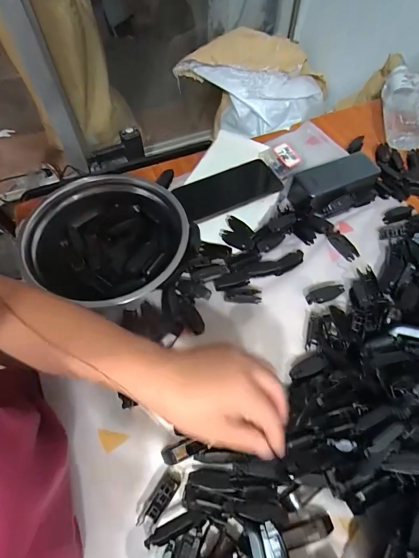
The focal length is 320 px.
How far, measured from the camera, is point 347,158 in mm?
471

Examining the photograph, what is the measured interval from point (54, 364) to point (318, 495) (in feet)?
0.91

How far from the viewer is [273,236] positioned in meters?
0.46

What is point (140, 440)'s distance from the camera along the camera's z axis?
0.34 meters

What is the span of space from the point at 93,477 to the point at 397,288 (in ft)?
1.34

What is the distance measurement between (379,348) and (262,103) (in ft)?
3.07

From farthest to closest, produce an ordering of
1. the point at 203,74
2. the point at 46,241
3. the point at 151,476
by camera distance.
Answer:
the point at 203,74, the point at 46,241, the point at 151,476

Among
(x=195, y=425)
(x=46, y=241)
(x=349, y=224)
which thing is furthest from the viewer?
(x=349, y=224)

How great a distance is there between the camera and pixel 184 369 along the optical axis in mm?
255

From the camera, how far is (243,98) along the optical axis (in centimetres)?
98.9

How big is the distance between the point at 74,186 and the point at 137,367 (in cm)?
29.9

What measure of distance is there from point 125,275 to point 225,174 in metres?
0.24

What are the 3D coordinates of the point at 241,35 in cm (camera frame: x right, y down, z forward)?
(9.7, -73.0, 92.3)

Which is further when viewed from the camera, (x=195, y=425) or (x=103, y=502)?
(x=103, y=502)

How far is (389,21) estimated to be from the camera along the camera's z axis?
1117 millimetres

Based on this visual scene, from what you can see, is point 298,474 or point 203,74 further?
point 203,74

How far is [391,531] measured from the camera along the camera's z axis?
28.5 centimetres

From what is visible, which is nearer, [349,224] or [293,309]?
[293,309]

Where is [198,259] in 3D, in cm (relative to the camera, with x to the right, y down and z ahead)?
(-1.4, -2.7, 43.5)

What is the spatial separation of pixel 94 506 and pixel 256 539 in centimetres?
15.3

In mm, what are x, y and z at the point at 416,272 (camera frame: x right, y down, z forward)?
(267, -9, 407)

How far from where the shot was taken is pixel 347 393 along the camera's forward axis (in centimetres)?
34.0

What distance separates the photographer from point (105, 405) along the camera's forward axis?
35.6 centimetres
